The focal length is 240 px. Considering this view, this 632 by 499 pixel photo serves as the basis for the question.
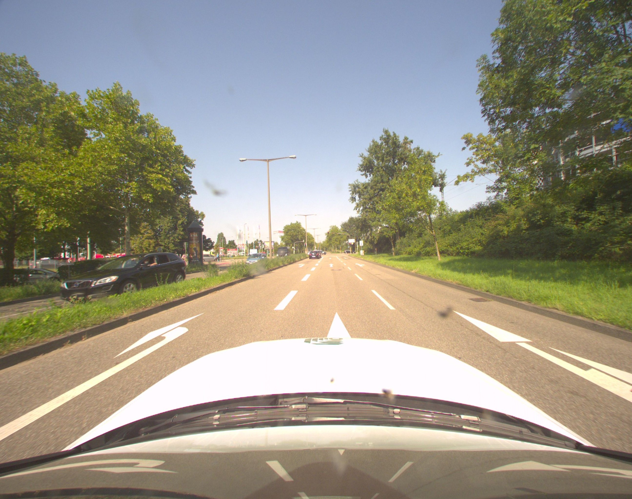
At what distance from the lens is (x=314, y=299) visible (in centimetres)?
739

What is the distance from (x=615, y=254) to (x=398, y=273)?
8900mm

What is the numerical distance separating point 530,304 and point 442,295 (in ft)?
7.44

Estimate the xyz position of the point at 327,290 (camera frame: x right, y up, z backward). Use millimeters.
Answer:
(276, -1575, -8826)

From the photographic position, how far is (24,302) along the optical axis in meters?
9.56

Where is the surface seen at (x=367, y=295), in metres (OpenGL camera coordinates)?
(1.55, -1.55, -7.79)

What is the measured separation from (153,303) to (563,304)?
9593 mm

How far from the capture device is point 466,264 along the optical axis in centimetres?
1360

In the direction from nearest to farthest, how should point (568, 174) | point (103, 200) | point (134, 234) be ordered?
1. point (568, 174)
2. point (103, 200)
3. point (134, 234)

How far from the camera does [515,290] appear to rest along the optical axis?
6497mm

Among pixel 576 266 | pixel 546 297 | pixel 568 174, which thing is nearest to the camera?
pixel 546 297

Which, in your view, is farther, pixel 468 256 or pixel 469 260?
pixel 468 256

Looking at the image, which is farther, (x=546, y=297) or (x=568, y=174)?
(x=568, y=174)

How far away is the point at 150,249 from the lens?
63.8 m

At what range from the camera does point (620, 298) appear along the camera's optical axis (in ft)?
17.1

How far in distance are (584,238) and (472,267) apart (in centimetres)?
444

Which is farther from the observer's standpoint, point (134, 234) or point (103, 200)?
point (134, 234)

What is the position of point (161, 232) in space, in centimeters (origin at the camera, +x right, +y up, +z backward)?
(-4391, 416, -6518)

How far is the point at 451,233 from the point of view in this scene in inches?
1071

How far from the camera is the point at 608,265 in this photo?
29.2 ft

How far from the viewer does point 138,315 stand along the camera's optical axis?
536 centimetres

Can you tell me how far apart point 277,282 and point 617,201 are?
60.0 feet

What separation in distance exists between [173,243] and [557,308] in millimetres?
83793
